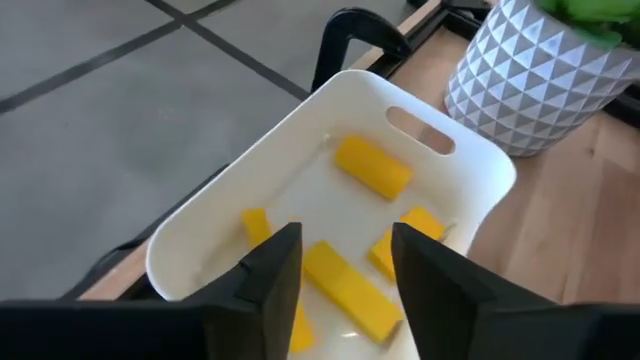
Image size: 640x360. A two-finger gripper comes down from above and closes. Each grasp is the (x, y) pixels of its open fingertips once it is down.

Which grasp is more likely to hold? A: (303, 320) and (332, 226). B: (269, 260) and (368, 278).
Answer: A

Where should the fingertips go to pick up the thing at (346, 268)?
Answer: [[324, 318], [365, 267]]

